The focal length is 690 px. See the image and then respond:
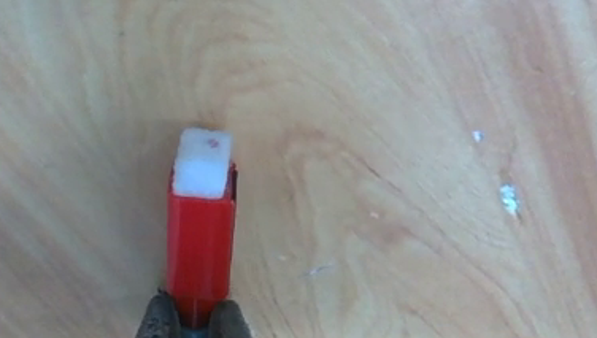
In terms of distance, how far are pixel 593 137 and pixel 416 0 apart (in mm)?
42

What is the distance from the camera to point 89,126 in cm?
12.3

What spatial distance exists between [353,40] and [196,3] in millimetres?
27

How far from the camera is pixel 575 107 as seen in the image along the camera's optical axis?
0.419 feet

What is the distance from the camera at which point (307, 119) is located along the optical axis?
4.95 inches

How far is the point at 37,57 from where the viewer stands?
116 mm

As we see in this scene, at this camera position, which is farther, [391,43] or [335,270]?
[335,270]

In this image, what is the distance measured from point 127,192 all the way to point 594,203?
3.51 inches

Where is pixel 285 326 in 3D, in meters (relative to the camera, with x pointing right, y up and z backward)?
(-0.003, -0.035, -0.151)

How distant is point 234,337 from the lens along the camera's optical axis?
0.113 meters

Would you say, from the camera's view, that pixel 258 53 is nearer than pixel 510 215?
Yes

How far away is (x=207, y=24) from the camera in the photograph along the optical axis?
11.5 cm

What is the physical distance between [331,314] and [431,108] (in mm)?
51

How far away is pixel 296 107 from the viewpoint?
0.407 ft

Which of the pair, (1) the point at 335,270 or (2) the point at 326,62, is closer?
(2) the point at 326,62

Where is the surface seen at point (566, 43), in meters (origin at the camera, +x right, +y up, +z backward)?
(0.043, 0.020, -0.121)

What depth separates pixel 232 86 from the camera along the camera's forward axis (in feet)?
0.398

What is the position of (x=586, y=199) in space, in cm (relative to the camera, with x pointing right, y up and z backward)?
(5.4, -0.6, -13.8)

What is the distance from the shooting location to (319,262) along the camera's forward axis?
0.466ft

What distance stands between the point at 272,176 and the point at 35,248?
5.2 cm

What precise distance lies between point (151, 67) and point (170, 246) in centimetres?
3.2
